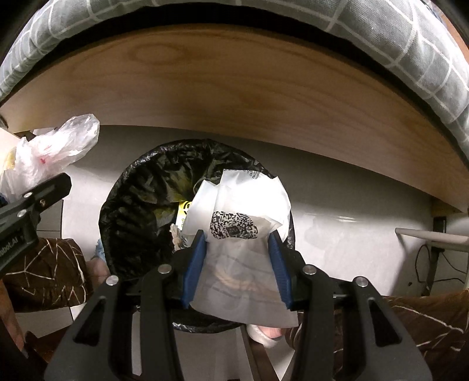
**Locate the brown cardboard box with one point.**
I can't spot any brown cardboard box.

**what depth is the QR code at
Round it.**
Estimated at 0.10 m.

